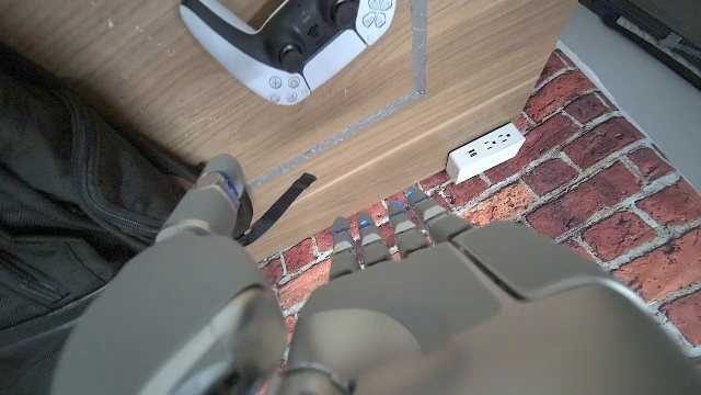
estimated 3D distance, the white power strip seen at (485,153) to pixel (309,171) (cm) = 37.0
estimated 3D distance, pixel (87,120) to pixel (444,179) (cm) = 59.1
estimated 3D distance, pixel (154,41) to pixel (272,278) (cm) = 52.9
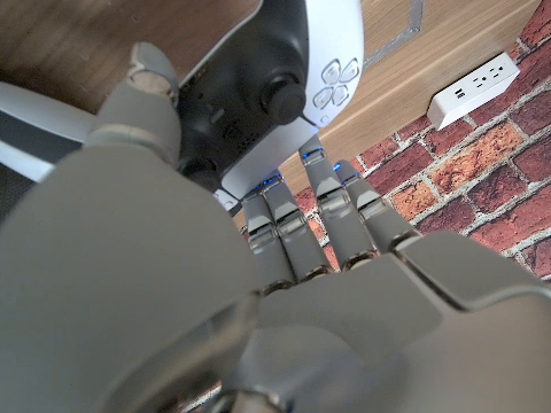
estimated 3D distance, pixel (223,177) to the controller seen at (288,80) (cm) = 5.4
estimated 3D distance, pixel (72,320) to pixel (459,108) (cm) = 58.3
estimated 3D distance, pixel (269,131) to pixel (296,226) (cm) = 4.3
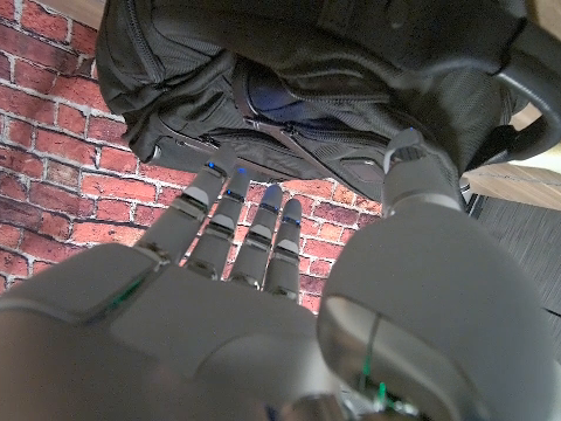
estimated 3D distance, the backpack seen at (343,81) to pixel (60,109) (cm) = 85.5
estimated 3D distance, pixel (417,83) to pixel (521,34) (cm) = 4.3
estimated 3D distance, pixel (168,81) to pixel (548,99) (cm) = 27.0
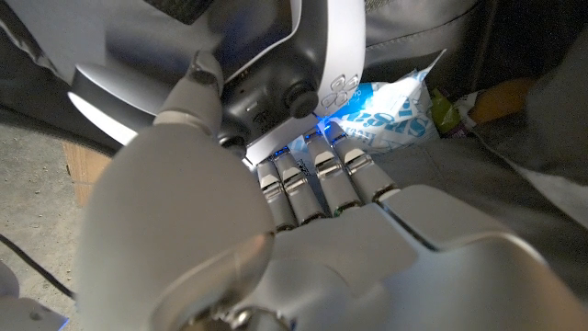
estimated 3D distance, the blue-and-white packet seen at (390,105) to pixel (470,48) (cm) = 7.1
estimated 3D distance, pixel (522,31) to pixel (79,51) (cm) = 29.3
estimated 3D distance, pixel (452,102) to pixel (419,140) (cm) = 5.6
